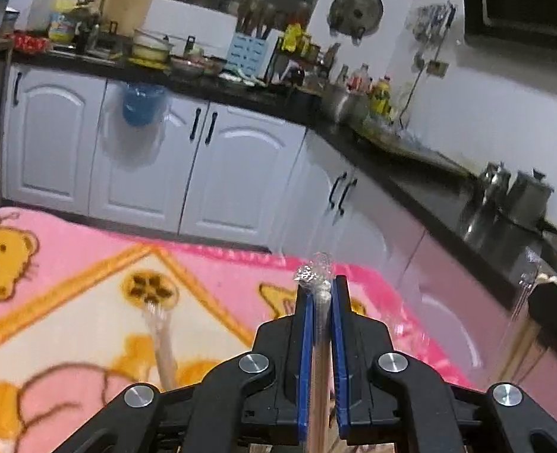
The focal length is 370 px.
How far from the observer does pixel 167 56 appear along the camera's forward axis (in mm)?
1473

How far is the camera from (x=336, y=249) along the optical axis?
1129mm

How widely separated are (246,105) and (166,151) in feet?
1.18

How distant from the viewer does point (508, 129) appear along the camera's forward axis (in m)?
1.15

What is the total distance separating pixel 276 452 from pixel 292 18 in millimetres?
1932

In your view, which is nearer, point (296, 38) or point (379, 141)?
point (379, 141)

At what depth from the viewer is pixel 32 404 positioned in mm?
290

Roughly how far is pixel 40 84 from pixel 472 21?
1741 mm

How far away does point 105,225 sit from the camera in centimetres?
146.4

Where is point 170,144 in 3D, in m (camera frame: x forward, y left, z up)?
(1.357, 0.421, 0.310)

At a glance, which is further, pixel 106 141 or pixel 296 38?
pixel 296 38

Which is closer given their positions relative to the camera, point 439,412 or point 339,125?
point 439,412

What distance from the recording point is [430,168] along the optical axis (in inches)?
48.42

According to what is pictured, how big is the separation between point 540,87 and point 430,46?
0.74 metres

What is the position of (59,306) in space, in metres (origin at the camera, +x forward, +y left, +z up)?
(0.425, 0.299, -0.110)

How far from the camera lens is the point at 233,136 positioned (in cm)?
139.9

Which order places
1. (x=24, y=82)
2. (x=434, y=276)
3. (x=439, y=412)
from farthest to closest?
(x=24, y=82), (x=434, y=276), (x=439, y=412)

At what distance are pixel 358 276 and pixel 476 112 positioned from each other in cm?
102.1

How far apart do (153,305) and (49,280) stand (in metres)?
0.16

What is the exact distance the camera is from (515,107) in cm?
111.2

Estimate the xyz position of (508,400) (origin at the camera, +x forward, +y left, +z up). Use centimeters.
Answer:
(6.0, -4.7, -3.8)

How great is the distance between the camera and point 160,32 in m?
1.57

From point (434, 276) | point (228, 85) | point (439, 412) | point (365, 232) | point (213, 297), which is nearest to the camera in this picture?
point (439, 412)
